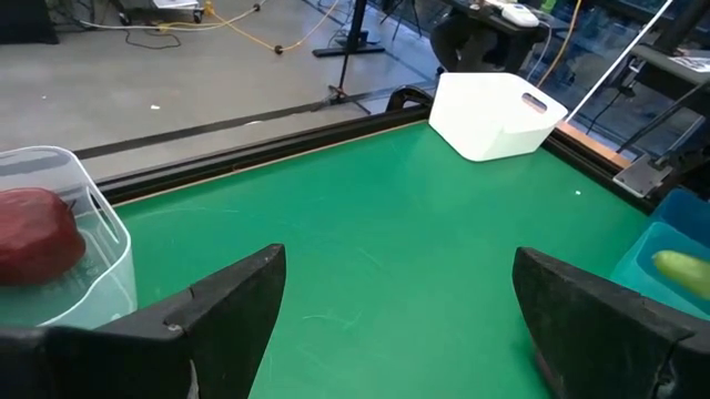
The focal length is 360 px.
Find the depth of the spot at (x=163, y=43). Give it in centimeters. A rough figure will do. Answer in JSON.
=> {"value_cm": 277}
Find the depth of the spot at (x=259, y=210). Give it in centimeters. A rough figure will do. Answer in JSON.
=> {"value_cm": 41}
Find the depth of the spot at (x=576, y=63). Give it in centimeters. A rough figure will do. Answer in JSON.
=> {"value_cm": 311}
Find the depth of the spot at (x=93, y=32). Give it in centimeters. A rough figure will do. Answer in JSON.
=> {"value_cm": 263}
